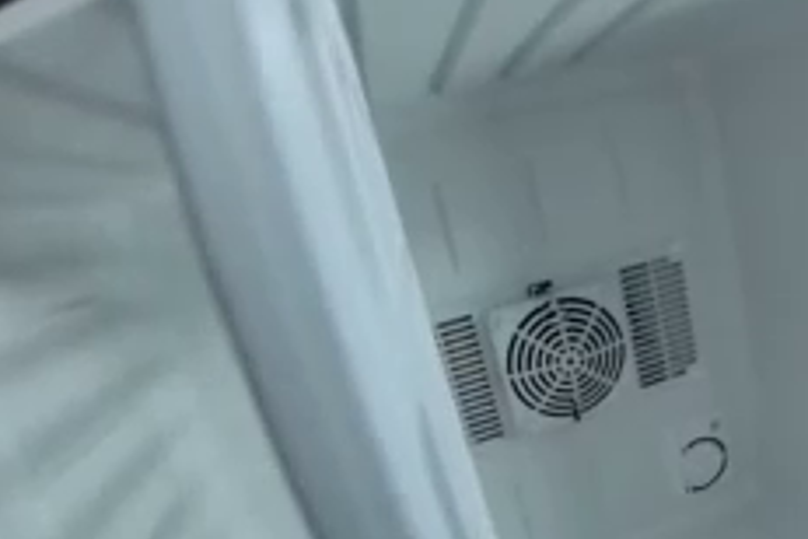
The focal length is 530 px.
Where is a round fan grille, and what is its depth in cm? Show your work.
Position in the image: (564, 358)
Edges: (564, 295), (564, 418)
Size in pixels = 418 - 295 = 123 px
True size ≈ 8.1 cm
Distance from the camera = focal length × true size / size in pixels = 530 × 8.1 / 123 = 34.9 cm
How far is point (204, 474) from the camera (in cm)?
29.7
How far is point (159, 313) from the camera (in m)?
0.279
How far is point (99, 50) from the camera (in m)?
0.108
